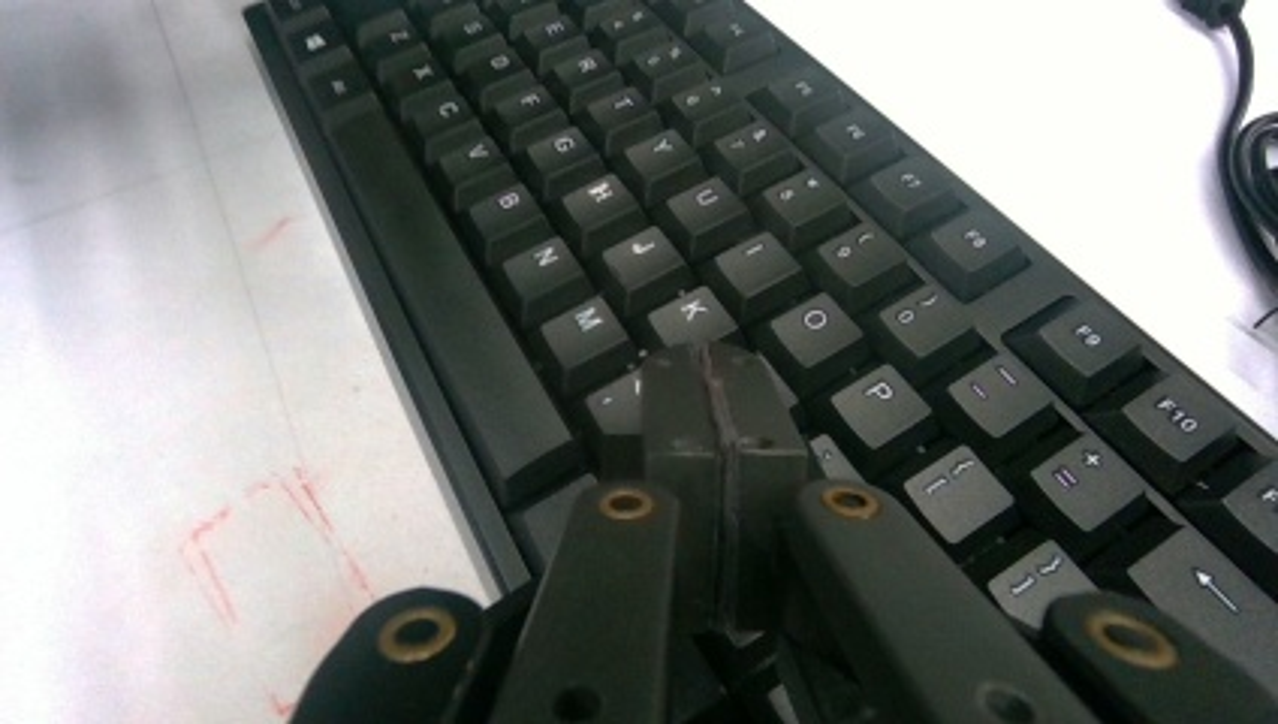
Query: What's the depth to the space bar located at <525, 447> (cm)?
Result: 12 centimetres
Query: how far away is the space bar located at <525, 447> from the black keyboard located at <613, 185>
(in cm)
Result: 6 centimetres
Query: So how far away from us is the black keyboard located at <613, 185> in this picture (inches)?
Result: 6 inches
